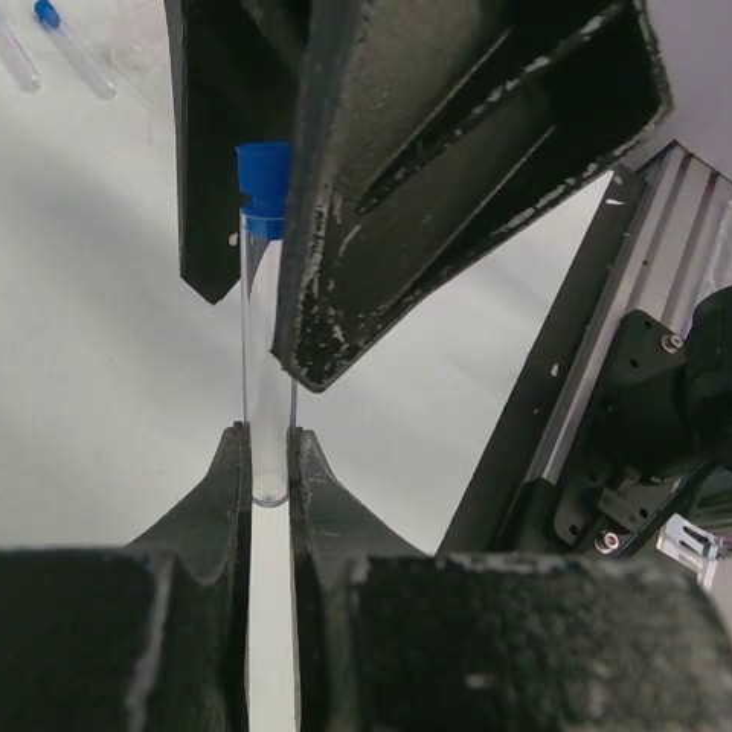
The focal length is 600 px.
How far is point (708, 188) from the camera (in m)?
0.531
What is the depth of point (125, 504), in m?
0.313
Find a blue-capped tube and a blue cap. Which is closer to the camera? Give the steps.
Blue-capped tube: at (78, 52), depth ≈ 41.4 cm
Blue cap: at (264, 160), depth ≈ 10.7 cm
Comparison: 10.7 < 41.4
Closer: blue cap
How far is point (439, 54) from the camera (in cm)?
9.4
